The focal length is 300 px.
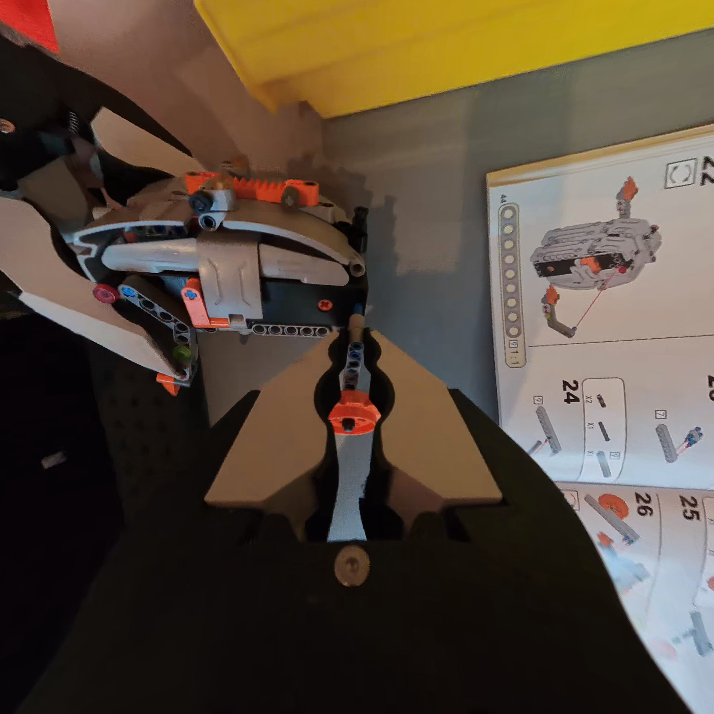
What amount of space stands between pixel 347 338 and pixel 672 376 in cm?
16.3

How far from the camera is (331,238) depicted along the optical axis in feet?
0.43

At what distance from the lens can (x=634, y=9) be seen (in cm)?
11.7

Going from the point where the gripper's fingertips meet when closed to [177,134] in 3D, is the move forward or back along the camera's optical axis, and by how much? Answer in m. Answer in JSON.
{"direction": "forward", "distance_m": 0.057}

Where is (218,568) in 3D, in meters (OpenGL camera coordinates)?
(-0.023, -0.035, -0.050)

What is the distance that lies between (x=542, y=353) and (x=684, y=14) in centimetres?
14.7

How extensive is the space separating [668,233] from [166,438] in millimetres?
346

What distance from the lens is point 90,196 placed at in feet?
0.54

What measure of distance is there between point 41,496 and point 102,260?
0.818 ft

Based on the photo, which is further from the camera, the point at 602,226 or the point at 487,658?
the point at 602,226

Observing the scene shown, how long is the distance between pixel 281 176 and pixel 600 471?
10.21 inches

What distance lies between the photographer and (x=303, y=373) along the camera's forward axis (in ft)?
0.34

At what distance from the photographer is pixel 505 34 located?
0.12 m

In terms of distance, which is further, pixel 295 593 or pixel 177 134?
pixel 177 134

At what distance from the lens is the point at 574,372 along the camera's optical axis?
0.530 feet

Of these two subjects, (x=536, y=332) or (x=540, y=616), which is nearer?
(x=540, y=616)

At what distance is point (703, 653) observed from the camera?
18.1cm

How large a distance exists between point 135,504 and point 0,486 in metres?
0.09

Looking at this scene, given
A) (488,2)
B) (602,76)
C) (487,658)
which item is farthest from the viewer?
(602,76)

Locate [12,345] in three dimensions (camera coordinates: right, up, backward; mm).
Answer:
(-296, 10, -257)

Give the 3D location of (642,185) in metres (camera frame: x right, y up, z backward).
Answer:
(0.141, 0.085, -0.148)

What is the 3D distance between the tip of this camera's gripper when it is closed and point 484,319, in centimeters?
8.5

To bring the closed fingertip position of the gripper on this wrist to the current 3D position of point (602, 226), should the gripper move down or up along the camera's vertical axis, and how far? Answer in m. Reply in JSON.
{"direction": "up", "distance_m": 0.054}

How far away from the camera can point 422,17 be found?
0.11m

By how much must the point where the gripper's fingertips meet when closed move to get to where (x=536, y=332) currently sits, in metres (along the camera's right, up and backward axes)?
(0.102, 0.000, -0.014)

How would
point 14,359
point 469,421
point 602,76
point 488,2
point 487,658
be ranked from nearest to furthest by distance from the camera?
1. point 487,658
2. point 469,421
3. point 488,2
4. point 602,76
5. point 14,359

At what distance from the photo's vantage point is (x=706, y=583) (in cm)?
16.8
